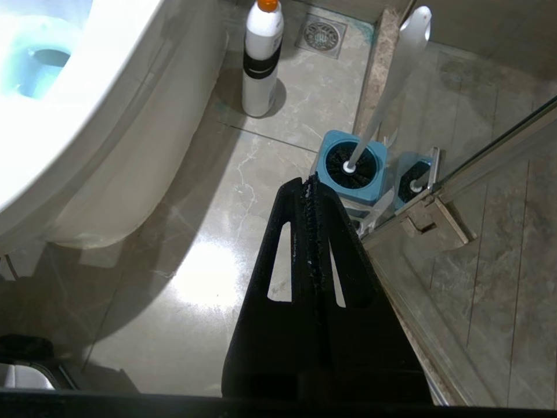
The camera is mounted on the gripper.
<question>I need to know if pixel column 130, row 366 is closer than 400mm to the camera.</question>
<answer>no</answer>
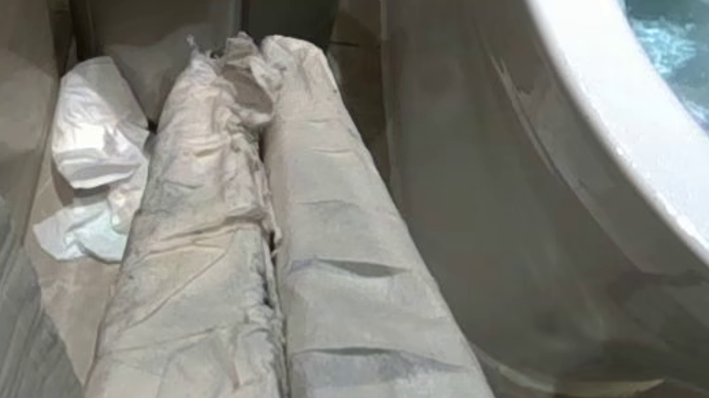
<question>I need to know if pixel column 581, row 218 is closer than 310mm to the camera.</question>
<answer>no</answer>
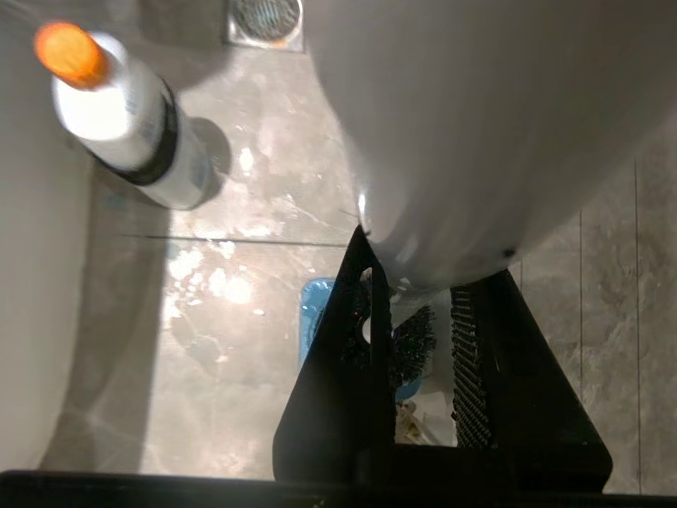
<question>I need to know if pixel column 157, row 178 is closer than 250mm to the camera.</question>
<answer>no</answer>
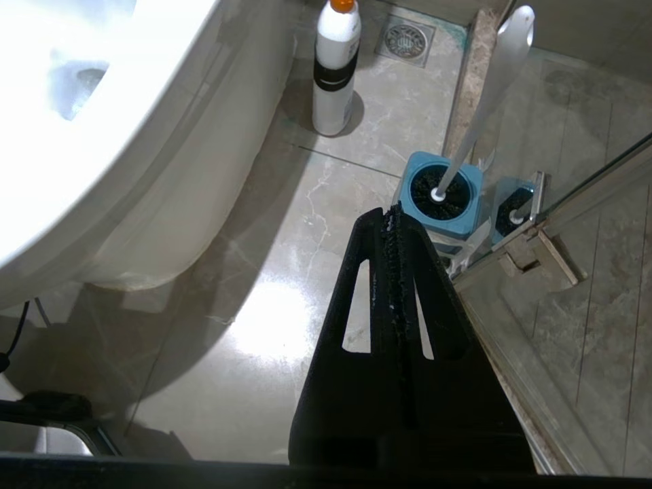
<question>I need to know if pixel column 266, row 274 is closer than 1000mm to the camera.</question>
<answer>yes</answer>
